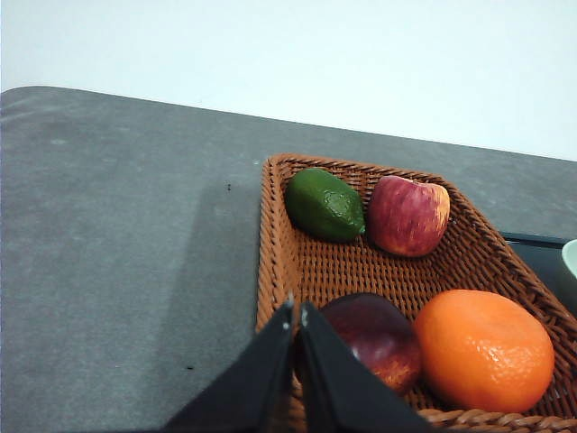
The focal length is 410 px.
[request] Is the red-yellow apple at x=409, y=215 farther from the camera than the dark red plum-like fruit at x=375, y=336? Return a boolean.
[reply] True
[request] The orange mandarin at x=485, y=351: more than 270 mm from the lens or not? Return a boolean.
[reply] False
[request] What is the depth value of point x=51, y=293? In mm, please. Roughly is fine. Leave out the unit.
[reply] 285
[request] What distance separates point x=404, y=106 from the orange mandarin at x=485, y=351? In mm, please. Roughly is fine. Leave out the unit.
[reply] 580
[request] Out of point x=486, y=343 and the dark green avocado-like fruit at x=325, y=205, which one is the farther away?
[reply] dark green avocado-like fruit at x=325, y=205
[request] Camera distance of point x=404, y=106? In mm, please. Roughly is fine. Leave out the unit.
[reply] 724
